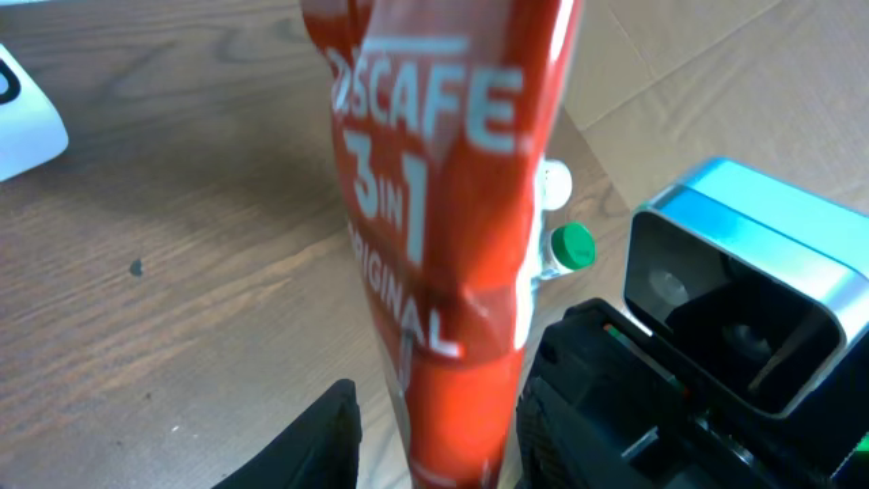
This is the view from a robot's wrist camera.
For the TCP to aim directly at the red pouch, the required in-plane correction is 0.1 in to the right and 2.7 in up.
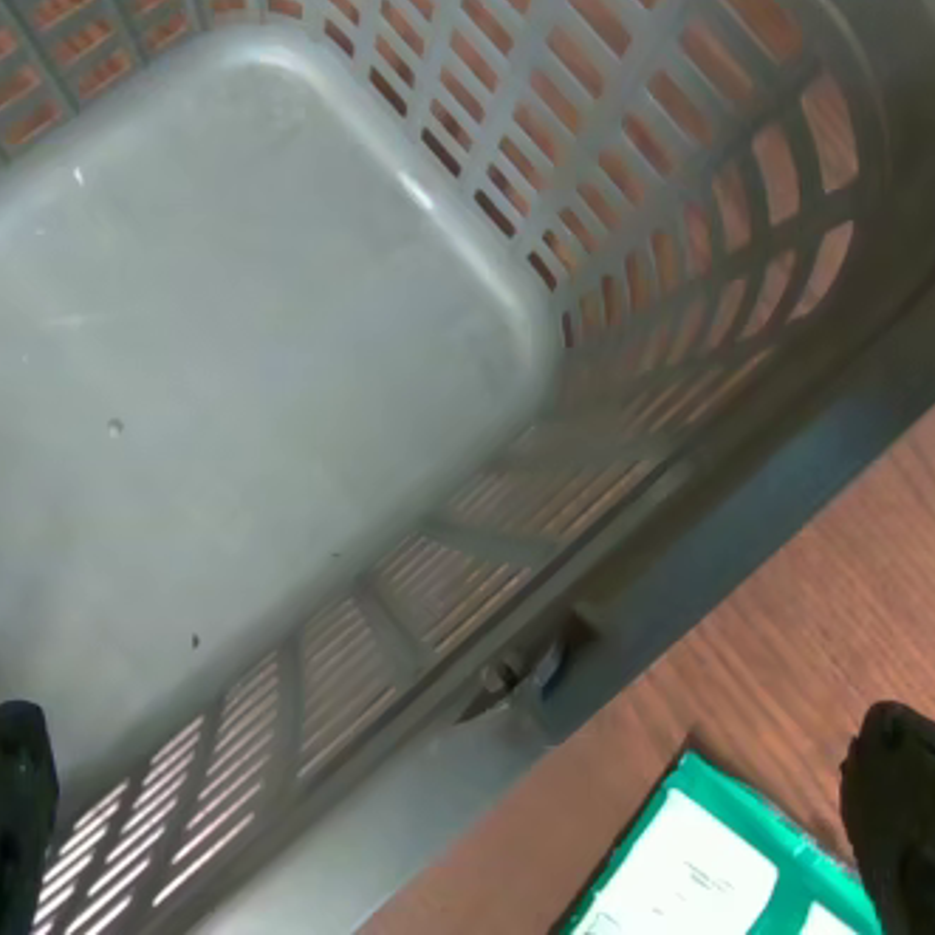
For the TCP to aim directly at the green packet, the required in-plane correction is 4.7 in to the right and 11.2 in down.
